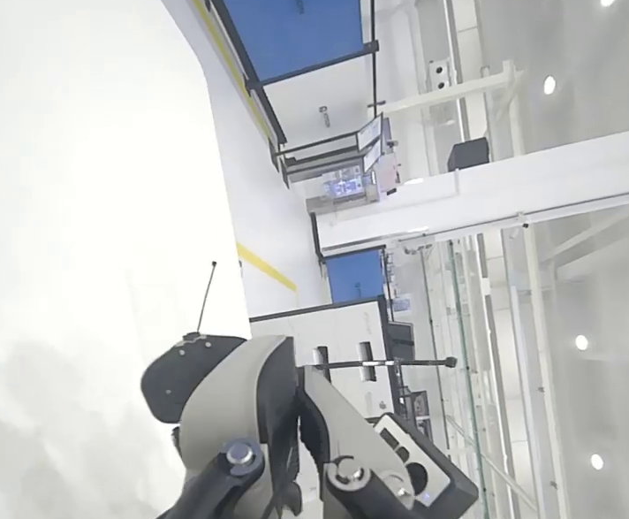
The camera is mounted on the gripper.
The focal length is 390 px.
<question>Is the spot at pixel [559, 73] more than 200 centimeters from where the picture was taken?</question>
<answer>Yes.</answer>
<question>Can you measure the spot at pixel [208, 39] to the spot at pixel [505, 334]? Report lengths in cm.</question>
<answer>About 361.7 centimeters.</answer>
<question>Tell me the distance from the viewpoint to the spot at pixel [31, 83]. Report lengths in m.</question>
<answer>About 0.275 meters.</answer>
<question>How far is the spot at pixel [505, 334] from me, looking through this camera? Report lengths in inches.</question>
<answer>About 160.6 inches.</answer>
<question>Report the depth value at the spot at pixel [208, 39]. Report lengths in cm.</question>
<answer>About 225.8 centimeters.</answer>
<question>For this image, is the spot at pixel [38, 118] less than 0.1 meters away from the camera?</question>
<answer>No.</answer>
